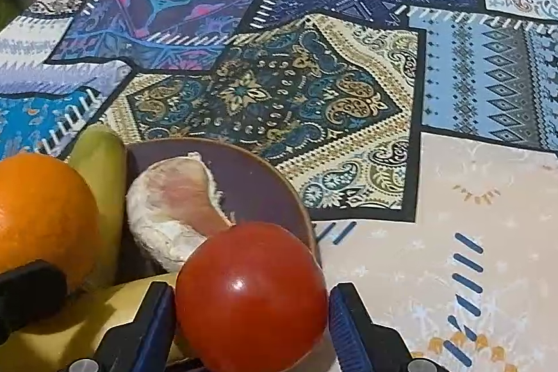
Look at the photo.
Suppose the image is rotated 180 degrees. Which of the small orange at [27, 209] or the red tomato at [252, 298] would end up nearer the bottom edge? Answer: the small orange
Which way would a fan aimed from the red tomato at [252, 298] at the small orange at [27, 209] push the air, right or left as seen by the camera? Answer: left
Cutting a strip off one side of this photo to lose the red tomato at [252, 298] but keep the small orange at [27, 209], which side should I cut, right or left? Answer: right
